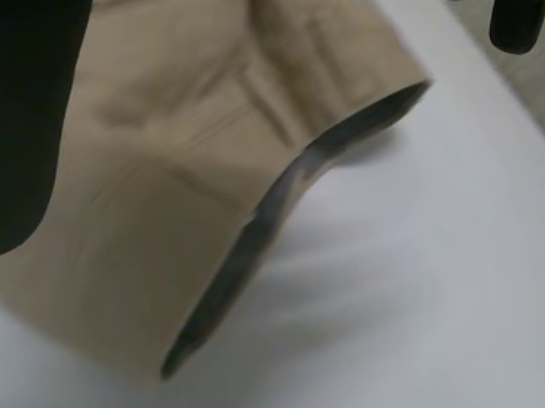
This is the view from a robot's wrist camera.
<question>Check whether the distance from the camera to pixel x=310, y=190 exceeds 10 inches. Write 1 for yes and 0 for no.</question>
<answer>1</answer>
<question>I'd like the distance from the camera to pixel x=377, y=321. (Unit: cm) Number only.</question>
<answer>29.4</answer>
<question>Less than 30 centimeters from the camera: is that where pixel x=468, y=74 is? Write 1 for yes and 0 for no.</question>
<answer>0</answer>
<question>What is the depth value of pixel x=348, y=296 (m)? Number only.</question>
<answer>0.294</answer>
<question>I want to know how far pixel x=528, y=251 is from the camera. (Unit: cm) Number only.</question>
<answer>44.2</answer>
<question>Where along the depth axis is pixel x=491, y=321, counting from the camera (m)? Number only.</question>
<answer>0.350</answer>
